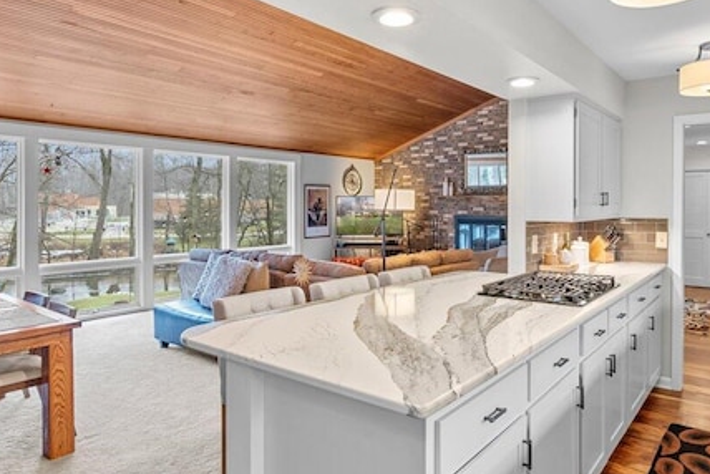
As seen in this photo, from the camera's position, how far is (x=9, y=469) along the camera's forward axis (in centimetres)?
286

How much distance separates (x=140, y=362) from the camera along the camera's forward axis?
4.77 meters

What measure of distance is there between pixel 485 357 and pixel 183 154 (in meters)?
6.93

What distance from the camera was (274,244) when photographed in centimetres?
883

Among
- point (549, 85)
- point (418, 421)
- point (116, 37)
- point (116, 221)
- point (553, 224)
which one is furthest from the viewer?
point (116, 221)

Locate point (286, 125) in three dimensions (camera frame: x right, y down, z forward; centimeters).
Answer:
(-100, -167, 757)

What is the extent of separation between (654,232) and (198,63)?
183 inches

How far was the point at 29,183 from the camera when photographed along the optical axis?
608cm

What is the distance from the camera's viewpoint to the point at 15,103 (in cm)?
555

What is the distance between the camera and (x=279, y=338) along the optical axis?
5.80ft

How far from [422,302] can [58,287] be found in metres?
5.74

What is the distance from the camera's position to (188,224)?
774 cm

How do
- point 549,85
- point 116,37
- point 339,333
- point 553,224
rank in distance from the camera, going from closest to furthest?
point 339,333 < point 549,85 < point 553,224 < point 116,37

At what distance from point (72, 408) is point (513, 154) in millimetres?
3282

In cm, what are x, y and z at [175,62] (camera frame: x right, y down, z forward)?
(-180, -177, 521)

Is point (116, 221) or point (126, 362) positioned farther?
point (116, 221)

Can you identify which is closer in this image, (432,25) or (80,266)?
(432,25)

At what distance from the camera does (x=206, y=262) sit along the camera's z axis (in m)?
6.31

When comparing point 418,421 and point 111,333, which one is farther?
point 111,333

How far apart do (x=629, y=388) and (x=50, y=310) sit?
3.68 meters

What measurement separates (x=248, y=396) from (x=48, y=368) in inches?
76.0

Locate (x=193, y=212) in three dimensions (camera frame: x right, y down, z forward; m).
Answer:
(-2.42, -0.37, 7.80)

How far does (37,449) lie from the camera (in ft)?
10.2
